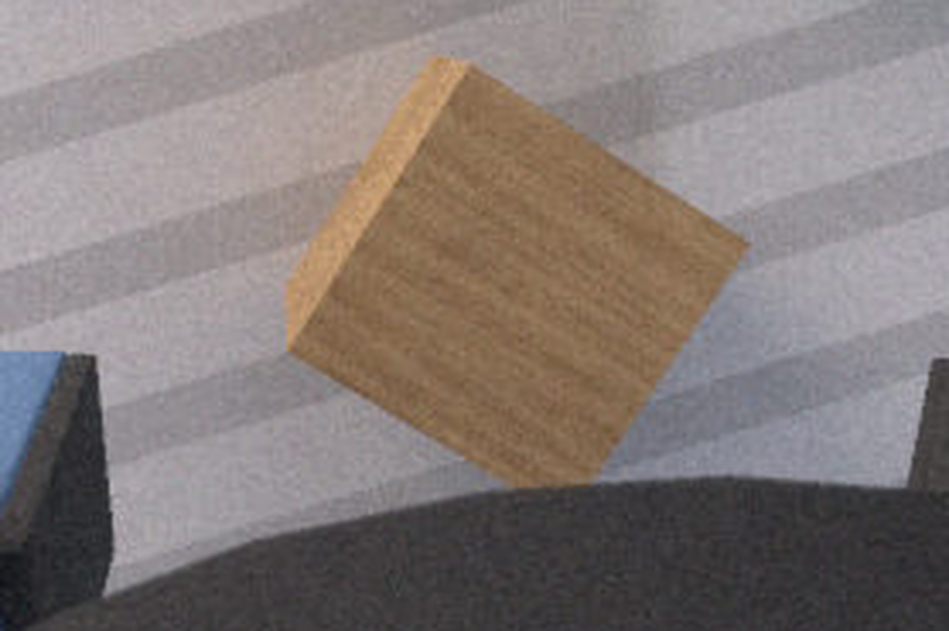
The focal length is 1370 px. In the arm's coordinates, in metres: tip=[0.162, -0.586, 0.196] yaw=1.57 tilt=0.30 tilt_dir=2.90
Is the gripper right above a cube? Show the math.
Cube: pixel (503, 281)
Spot straight below the gripper: (397, 246)
Gap right in the image ~ 0.016 m
Gap up in the image ~ -0.005 m
Image right, in the arm's axes = (cos(yaw), sin(yaw)) = (cos(1.57), sin(1.57)) = (0.001, 1.000)
Image up, in the arm's axes = (-sin(yaw), cos(yaw)) = (-1.000, 0.001)
Move = gap right * image right + gap up * image up = 0.016 * (0.001, 1.000) + (-0.005) * (-1.000, 0.001) = (0.005, 0.016) m
Goal = tip + move = (0.162, -0.586) + (0.005, 0.016) = (0.167, -0.570) m
Length of the move = sqrt(0.005**2 + 0.016**2) = 0.017 m
Lined up (within 0.02 m)? 0.017 < 0.02, so yes
